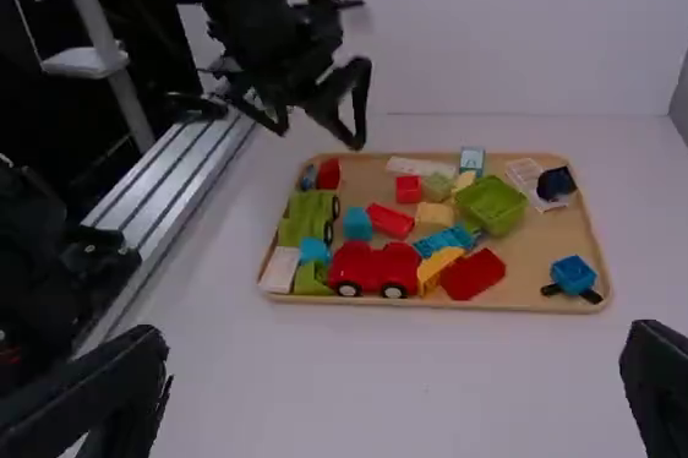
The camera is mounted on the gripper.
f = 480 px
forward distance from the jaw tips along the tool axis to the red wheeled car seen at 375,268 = 34.0cm
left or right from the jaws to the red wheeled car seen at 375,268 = Left
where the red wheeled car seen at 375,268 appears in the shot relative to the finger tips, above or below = Above
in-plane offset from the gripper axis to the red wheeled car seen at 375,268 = Left: 2.1cm / down: 23.8cm
